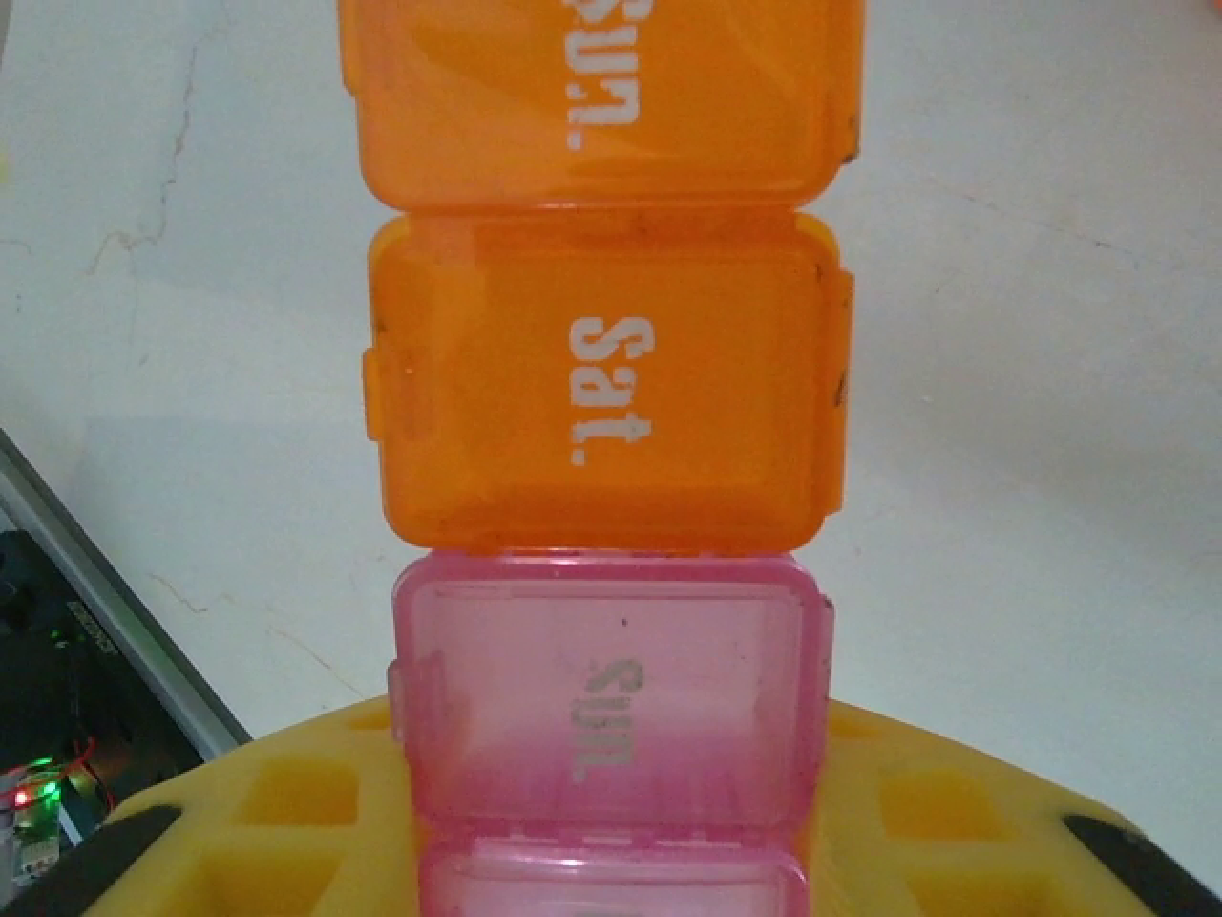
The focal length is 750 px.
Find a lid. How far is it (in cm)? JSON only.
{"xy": [575, 688], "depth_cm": 6.7}
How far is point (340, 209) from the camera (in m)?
0.266
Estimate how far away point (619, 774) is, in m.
0.069
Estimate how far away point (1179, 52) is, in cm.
14.0
